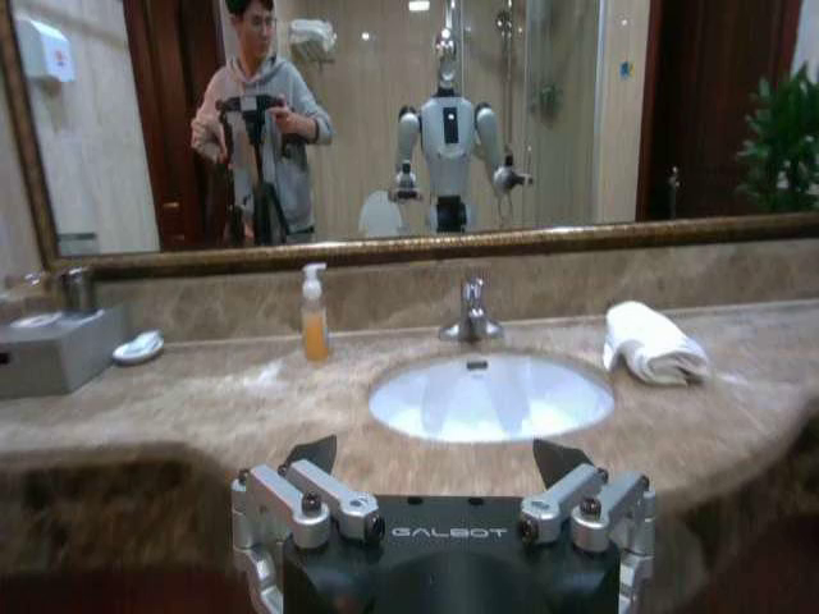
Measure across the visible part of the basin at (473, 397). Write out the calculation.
Physical size ≈ 43.2 cm
Edges: (369, 397), (613, 397)
Size in the image = 613 - 369 = 244 px
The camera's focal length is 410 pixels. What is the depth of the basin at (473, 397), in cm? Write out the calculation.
Distance from the camera = focal length · physical size / size in the image = 410 · 43.2 / 244 = 72.6 cm
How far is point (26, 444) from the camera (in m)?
0.665
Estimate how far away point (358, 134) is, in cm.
305.1
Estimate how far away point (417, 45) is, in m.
2.975
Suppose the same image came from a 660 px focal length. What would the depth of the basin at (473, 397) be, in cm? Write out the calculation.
Distance from the camera = focal length · physical size / size in the image = 660 · 43.2 / 244 = 116.9 cm
